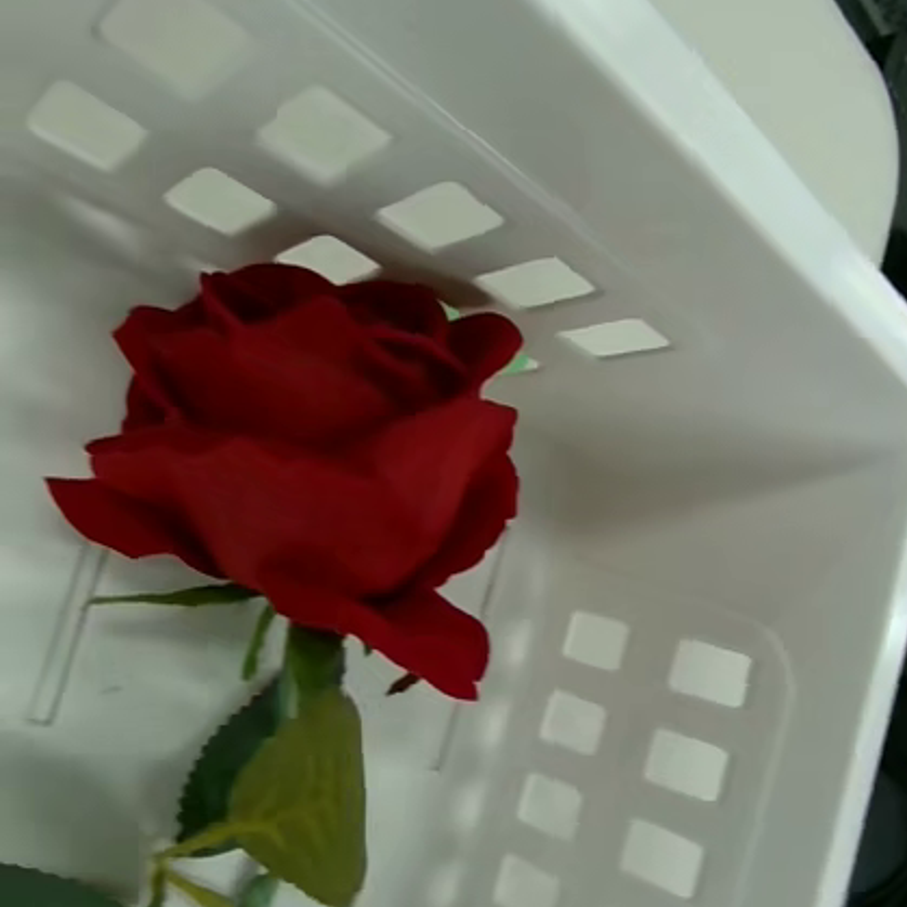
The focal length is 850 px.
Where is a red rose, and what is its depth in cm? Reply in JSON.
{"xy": [347, 462], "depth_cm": 14.0}
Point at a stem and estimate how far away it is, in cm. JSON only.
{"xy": [254, 903], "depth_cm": 21.3}
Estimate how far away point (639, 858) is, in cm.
23.3
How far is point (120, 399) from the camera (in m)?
0.18
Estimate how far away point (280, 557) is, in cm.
15.5
